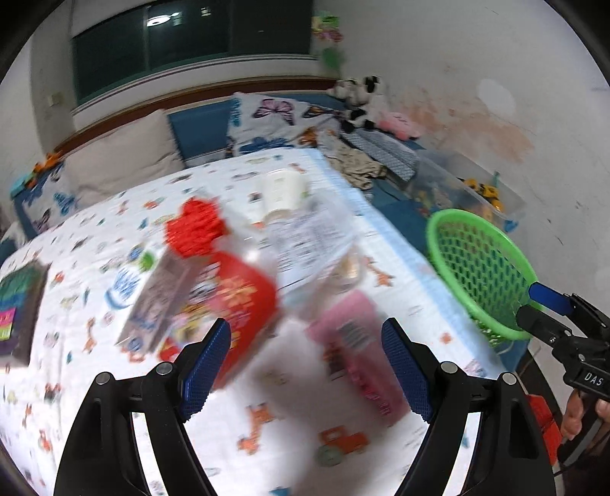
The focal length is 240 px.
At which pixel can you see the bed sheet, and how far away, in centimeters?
(114, 229), 32.0 centimeters

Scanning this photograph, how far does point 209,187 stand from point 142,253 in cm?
24.8

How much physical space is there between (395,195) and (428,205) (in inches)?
7.69

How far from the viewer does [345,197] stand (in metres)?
0.385

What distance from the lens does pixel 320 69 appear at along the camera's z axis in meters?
1.494

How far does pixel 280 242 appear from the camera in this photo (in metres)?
0.196

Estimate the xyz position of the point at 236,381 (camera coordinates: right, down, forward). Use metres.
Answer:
(-0.061, 0.109, 0.184)

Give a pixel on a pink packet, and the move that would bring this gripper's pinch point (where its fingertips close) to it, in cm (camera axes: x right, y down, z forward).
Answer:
(358, 351), offset (4.5, 4.1, 5.1)

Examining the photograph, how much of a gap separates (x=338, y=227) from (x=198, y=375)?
0.131 m

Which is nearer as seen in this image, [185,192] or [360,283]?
[360,283]

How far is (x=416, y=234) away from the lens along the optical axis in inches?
31.29

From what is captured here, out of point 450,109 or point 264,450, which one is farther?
point 450,109

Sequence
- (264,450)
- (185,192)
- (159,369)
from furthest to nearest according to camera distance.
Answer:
1. (185,192)
2. (264,450)
3. (159,369)

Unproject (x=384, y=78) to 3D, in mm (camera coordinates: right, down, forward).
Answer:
(466, -1052, 1005)

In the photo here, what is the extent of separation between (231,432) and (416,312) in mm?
224

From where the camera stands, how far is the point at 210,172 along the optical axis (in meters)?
0.447

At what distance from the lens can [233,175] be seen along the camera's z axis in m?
0.433

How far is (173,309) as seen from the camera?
0.731ft

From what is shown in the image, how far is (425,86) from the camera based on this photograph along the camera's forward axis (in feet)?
2.652
